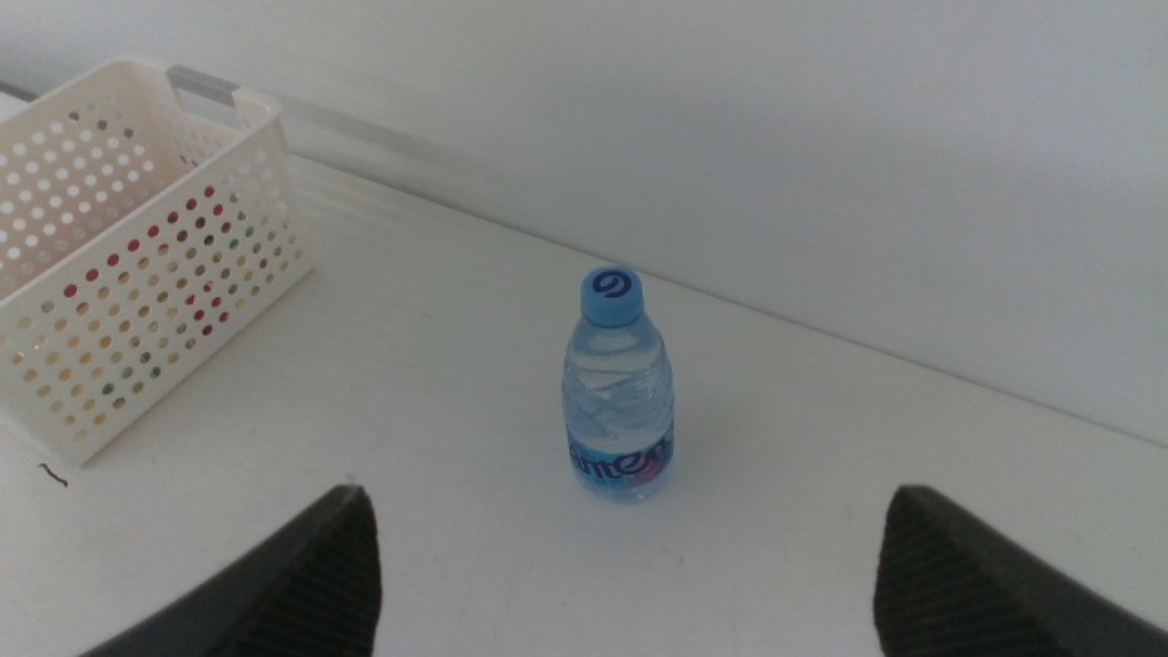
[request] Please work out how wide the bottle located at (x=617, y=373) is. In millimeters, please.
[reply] 60 millimeters.
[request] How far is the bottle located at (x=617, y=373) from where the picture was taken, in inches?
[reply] 16.7 inches.
